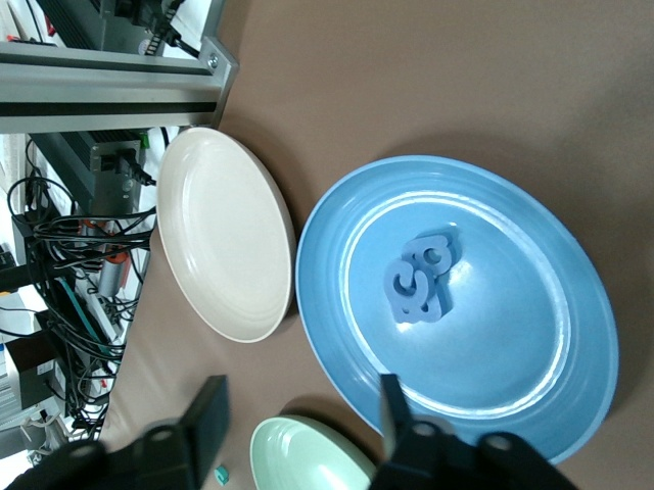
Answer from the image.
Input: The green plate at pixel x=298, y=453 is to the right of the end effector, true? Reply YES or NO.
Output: NO.
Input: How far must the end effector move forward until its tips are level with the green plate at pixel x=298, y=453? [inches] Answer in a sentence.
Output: Moving straight along its axis, the tool tip reaches the level of the green plate at pixel x=298, y=453 after 8.4 inches.
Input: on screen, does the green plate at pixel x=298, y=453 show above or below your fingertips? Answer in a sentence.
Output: In the photo, the green plate at pixel x=298, y=453 is below the fingertips.
